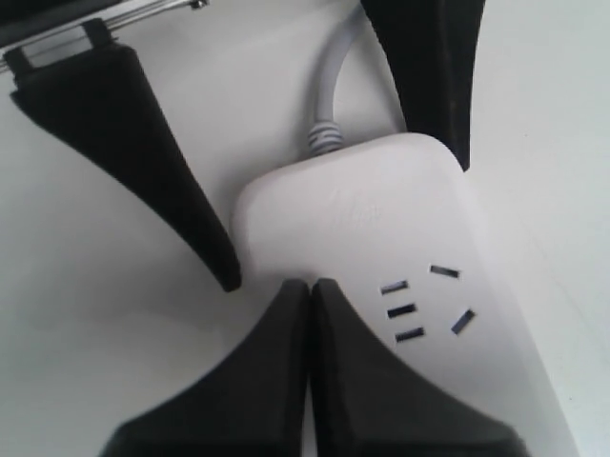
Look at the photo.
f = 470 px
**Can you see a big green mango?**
no

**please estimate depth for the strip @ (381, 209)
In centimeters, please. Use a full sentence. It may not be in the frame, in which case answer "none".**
In this image, the depth of the strip @ (381, 209) is roughly 12.1cm.

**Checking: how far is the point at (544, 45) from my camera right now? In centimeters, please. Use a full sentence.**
The z-distance from the camera to the point at (544, 45) is 14.0cm.

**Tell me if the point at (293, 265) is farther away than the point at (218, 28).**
no

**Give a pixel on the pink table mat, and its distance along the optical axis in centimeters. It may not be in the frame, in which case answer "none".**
none

